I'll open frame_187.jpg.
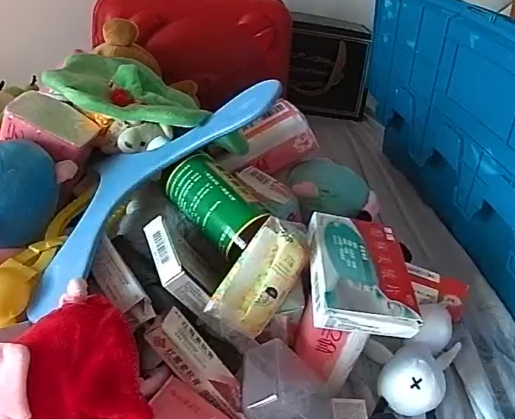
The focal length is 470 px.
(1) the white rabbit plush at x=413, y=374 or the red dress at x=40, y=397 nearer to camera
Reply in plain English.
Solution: In the comparison between the white rabbit plush at x=413, y=374 and the red dress at x=40, y=397, the closer to the camera is the red dress.
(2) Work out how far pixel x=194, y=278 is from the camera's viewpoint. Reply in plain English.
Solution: The photo places pixel x=194, y=278 at a depth of 32.0cm.
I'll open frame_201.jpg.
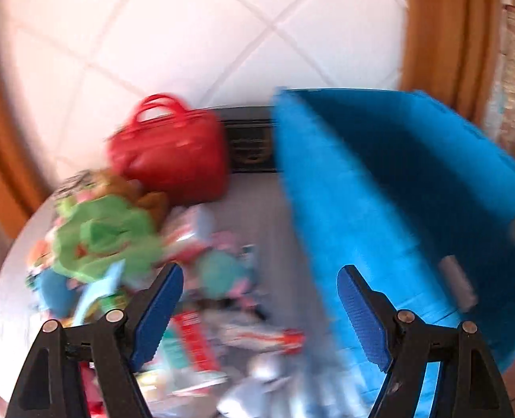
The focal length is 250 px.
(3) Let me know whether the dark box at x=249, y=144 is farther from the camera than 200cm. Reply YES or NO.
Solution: NO
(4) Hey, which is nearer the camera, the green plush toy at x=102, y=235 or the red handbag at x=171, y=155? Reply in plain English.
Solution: Of the two, the green plush toy at x=102, y=235 and the red handbag at x=171, y=155, the one nearest the camera is the green plush toy.
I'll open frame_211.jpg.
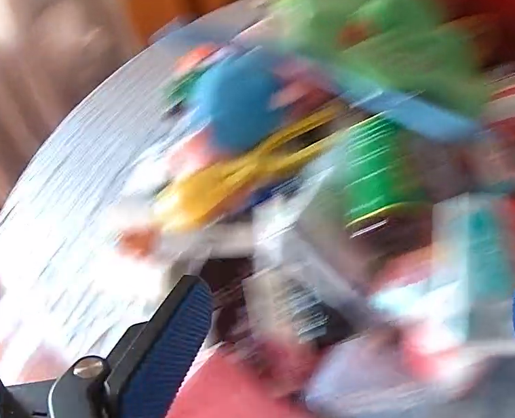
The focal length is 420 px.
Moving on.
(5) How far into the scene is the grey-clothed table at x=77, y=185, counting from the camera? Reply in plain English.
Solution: Measured from the camera, the grey-clothed table at x=77, y=185 is 59.6cm away.
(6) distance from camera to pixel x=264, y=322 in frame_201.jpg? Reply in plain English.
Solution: The range from the camera to pixel x=264, y=322 in frame_201.jpg is 40.6cm.
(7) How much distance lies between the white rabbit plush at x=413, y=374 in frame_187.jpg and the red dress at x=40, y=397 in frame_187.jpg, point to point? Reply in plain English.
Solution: The estimated distance from the red dress at x=40, y=397 in frame_187.jpg to the white rabbit plush at x=413, y=374 in frame_187.jpg is 26.3cm.
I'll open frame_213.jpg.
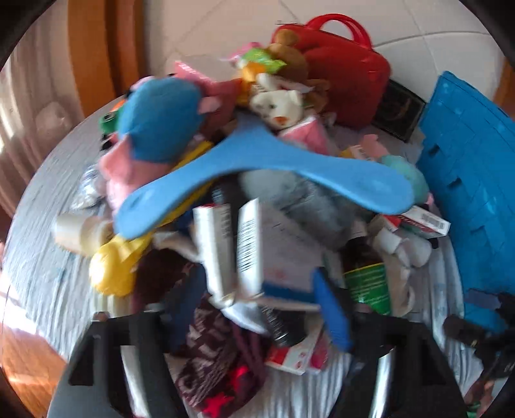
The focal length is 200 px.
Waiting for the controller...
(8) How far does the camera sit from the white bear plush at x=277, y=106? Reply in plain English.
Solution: From the viewpoint of this photo, the white bear plush at x=277, y=106 is 19.6cm away.
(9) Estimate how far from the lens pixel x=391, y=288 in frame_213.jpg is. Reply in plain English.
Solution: The distance between the lens and pixel x=391, y=288 in frame_213.jpg is 16.8cm.
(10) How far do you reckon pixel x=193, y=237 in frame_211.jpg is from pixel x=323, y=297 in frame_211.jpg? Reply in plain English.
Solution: As the crow flies, pixel x=193, y=237 in frame_211.jpg to pixel x=323, y=297 in frame_211.jpg is 14.5cm.
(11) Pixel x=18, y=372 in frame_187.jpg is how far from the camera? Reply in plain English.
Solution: From where the picture was taken, pixel x=18, y=372 in frame_187.jpg is about 22.0cm away.
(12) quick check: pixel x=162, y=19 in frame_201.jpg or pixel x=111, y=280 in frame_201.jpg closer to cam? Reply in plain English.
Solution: Checking pixel x=162, y=19 in frame_201.jpg against pixel x=111, y=280 in frame_201.jpg, the one with less depth is pixel x=111, y=280 in frame_201.jpg.
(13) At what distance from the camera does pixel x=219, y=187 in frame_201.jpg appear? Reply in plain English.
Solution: The camera is separated from pixel x=219, y=187 in frame_201.jpg by 62.1cm.
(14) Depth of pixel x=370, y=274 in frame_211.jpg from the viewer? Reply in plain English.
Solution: The distance between the lens and pixel x=370, y=274 in frame_211.jpg is 30.1cm.
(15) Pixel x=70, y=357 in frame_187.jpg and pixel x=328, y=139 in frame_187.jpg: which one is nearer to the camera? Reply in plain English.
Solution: Of pixel x=70, y=357 in frame_187.jpg and pixel x=328, y=139 in frame_187.jpg, the shallower in depth is pixel x=70, y=357 in frame_187.jpg.
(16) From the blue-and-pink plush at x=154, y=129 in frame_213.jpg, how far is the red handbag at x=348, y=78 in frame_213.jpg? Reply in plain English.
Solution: In the real scene, the blue-and-pink plush at x=154, y=129 in frame_213.jpg and the red handbag at x=348, y=78 in frame_213.jpg are separated by 39.2cm, point to point.
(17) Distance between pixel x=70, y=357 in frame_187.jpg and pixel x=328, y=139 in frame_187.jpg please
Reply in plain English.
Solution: The 3D distance between pixel x=70, y=357 in frame_187.jpg and pixel x=328, y=139 in frame_187.jpg comes to 57.4cm.
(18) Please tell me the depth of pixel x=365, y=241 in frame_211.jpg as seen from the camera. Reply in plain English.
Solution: The estimated depth of pixel x=365, y=241 in frame_211.jpg from the camera is 29.3cm.
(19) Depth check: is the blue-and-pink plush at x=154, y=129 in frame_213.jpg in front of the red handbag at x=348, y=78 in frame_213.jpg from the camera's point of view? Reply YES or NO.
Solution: YES
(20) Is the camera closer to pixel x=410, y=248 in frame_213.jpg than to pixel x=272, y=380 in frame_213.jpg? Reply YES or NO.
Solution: NO
